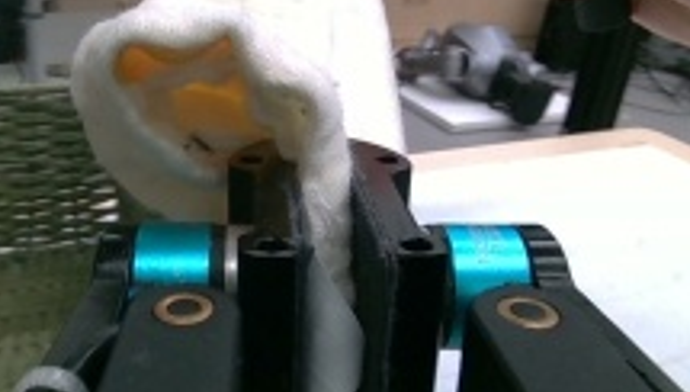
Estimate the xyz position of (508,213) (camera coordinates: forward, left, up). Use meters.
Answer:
(0.605, -0.133, -0.014)

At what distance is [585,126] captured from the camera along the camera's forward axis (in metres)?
1.629

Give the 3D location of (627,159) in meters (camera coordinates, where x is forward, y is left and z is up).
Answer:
(0.749, -0.281, 0.038)

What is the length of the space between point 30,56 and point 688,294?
1731mm

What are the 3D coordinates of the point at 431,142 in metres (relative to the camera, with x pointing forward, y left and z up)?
(2.478, -0.289, 0.186)

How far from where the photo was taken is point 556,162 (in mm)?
719

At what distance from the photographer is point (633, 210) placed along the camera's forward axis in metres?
0.642

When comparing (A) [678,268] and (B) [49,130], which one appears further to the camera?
(A) [678,268]

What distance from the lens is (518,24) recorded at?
11.958ft

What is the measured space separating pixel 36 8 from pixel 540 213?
1557mm

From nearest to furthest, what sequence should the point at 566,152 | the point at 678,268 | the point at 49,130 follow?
the point at 49,130 < the point at 678,268 < the point at 566,152

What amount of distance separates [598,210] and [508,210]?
3.25 inches

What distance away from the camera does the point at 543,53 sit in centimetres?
350.7

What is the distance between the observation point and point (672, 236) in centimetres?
60.6

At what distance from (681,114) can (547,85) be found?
0.943 metres

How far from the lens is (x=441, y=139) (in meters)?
2.512

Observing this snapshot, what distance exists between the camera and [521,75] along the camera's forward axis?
268.6 cm

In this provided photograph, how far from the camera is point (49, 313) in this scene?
1.277 feet

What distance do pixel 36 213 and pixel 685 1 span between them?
0.370 m

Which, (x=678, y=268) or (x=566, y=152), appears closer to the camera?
(x=678, y=268)

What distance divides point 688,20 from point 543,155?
1.424ft

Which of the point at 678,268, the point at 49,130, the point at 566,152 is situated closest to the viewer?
the point at 49,130
